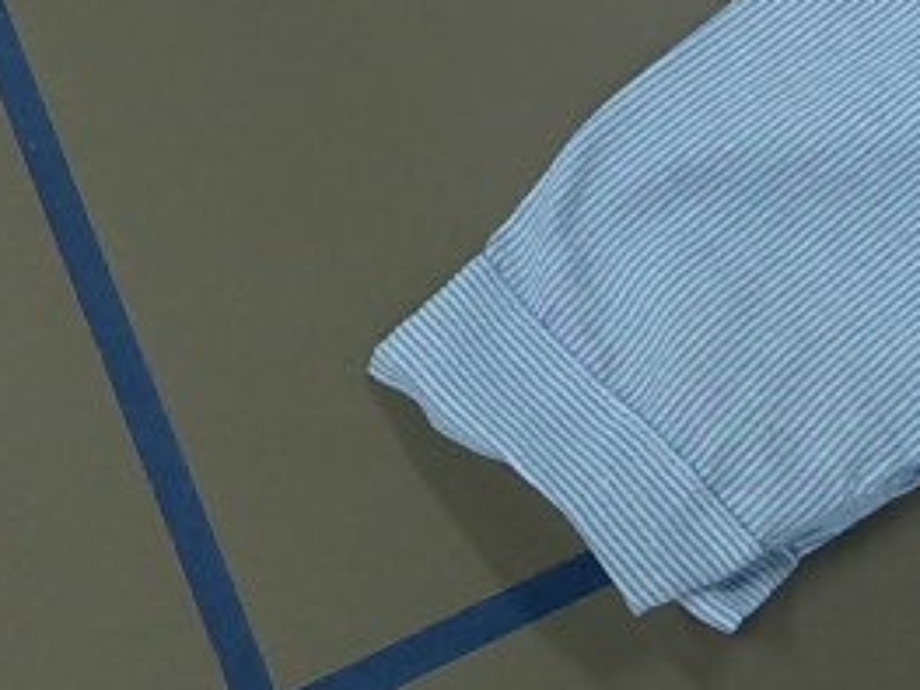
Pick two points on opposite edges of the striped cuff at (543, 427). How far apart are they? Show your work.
Physical span ≈ 11.1 cm
Edge pixels: (422, 309), (740, 620)
Span in the image = √((740 − 422)² + (620 − 309)²) = 445 px
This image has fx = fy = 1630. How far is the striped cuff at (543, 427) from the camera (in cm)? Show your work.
Distance from the camera = focal length × physical span ÷ span in the image = 1630 × 11.1 ÷ 445 = 40.7 cm
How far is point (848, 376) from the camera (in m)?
0.418
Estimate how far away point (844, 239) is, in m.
0.434
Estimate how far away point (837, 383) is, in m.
0.417
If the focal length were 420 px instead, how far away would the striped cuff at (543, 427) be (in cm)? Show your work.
Distance from the camera = focal length × physical span ÷ span in the image = 420 × 11.1 ÷ 445 = 10.5 cm
